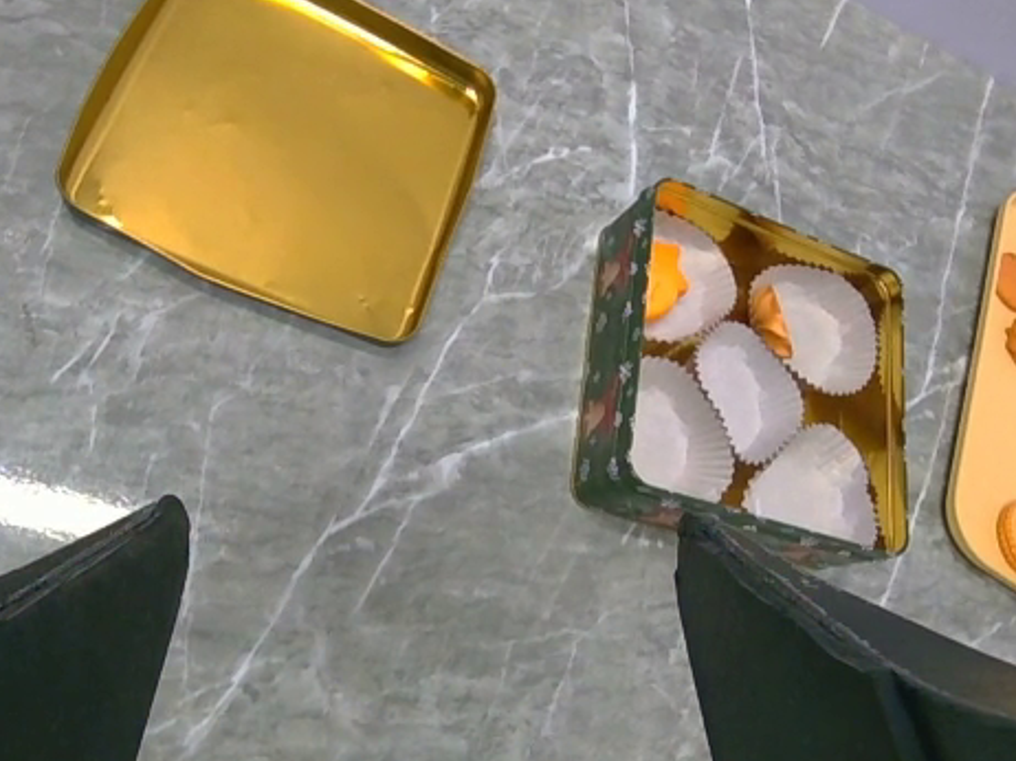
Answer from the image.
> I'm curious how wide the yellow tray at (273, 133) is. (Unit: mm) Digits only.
183
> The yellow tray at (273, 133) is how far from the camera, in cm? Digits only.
42.6
